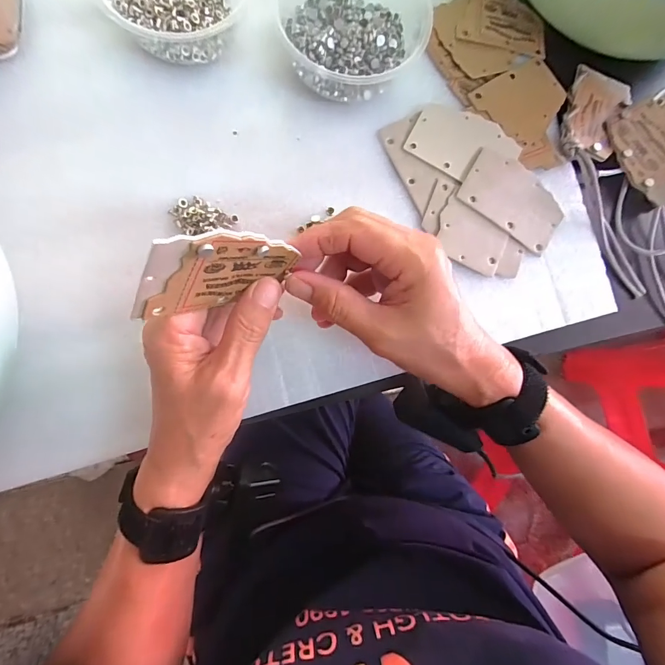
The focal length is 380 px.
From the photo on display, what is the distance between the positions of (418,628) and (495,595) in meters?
0.119

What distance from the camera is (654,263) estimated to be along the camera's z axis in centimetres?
32.1

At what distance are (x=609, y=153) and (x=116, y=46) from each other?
40.5cm

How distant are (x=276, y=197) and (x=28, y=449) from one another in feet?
0.806

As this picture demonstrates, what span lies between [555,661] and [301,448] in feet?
0.934

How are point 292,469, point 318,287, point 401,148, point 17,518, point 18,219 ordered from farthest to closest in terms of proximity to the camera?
1. point 17,518
2. point 292,469
3. point 401,148
4. point 18,219
5. point 318,287

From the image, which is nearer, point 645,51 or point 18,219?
point 18,219

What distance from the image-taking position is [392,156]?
30.2 centimetres

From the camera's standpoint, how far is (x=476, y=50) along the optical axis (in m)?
0.317

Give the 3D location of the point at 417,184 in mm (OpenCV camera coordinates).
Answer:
(66, -116, 300)

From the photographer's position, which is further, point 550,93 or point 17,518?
point 17,518

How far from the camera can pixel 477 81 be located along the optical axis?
31.4cm

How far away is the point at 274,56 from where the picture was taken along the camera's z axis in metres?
0.293

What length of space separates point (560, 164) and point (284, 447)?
373mm

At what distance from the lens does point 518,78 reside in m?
0.319

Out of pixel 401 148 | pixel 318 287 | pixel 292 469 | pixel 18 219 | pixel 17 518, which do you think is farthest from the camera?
pixel 17 518

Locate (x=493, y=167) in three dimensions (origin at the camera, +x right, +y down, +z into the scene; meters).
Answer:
(0.127, -0.130, 0.303)

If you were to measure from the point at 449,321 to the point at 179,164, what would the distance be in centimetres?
23.0

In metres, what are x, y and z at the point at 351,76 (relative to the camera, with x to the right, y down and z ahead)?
(0.014, -0.189, 0.284)

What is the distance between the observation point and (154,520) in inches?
8.55

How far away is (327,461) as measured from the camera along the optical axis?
17.45 inches

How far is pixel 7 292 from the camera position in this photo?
0.226m

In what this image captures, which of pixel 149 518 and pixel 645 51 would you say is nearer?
pixel 149 518
